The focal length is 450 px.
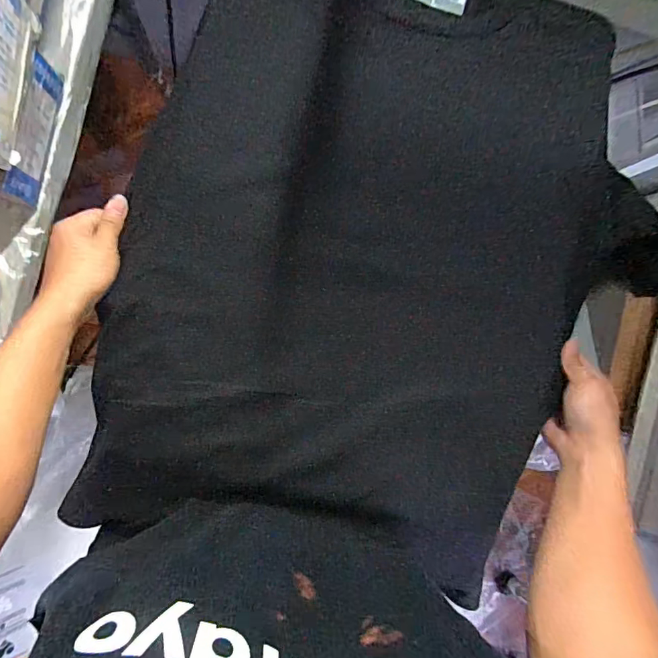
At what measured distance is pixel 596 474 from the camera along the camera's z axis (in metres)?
0.444

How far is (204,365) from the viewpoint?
450 mm

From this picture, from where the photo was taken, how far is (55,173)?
0.538 meters

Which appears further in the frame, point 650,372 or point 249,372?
point 650,372

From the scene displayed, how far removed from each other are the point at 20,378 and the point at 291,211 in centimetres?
29.4

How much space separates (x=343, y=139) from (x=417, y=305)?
0.191 metres

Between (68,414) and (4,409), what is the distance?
16.15 inches

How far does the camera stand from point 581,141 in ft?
1.613

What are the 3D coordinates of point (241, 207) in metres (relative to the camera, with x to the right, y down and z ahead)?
(-0.093, -0.126, 0.466)

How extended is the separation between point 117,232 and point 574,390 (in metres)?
0.498

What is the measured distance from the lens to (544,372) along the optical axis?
0.506 meters

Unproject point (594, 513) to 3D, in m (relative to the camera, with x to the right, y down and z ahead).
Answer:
(0.238, 0.168, 0.420)

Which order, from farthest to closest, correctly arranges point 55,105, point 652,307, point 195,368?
point 652,307, point 55,105, point 195,368

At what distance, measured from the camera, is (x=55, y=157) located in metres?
0.531

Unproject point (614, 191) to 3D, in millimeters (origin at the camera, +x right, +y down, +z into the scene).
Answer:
(312, -151, 526)

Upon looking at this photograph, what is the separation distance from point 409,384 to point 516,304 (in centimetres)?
15.0

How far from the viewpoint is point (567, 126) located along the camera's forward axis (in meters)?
0.491

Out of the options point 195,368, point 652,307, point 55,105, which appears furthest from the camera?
point 652,307

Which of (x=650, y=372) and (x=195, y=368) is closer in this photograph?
(x=195, y=368)

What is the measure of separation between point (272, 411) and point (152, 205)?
24.2 centimetres

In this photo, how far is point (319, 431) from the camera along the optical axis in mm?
459

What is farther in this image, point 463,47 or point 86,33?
point 86,33

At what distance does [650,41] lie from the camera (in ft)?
2.860
